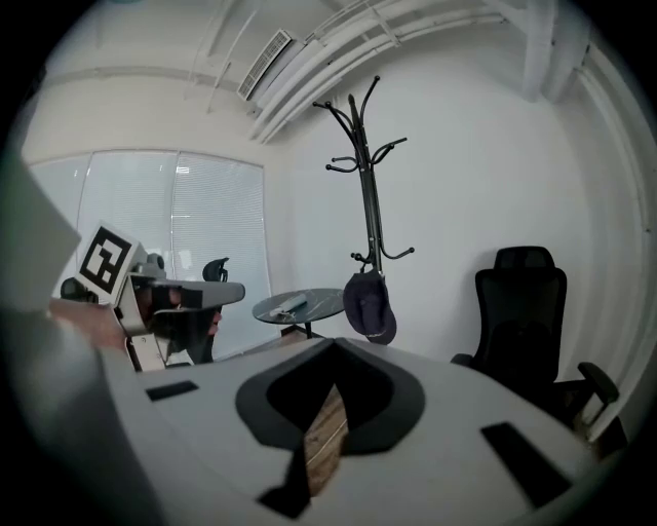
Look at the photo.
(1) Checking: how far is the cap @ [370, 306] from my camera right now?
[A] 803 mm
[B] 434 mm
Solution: [B] 434 mm
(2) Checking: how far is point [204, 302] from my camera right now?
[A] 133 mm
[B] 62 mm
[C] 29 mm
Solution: [A] 133 mm
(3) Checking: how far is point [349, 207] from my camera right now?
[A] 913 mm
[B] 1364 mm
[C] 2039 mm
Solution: [B] 1364 mm
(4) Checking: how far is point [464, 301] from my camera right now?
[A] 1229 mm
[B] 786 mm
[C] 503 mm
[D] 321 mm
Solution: [B] 786 mm
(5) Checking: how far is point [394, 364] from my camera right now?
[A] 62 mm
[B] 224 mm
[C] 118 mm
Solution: [A] 62 mm
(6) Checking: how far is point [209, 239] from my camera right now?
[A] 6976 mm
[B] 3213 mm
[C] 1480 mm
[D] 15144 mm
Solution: [C] 1480 mm
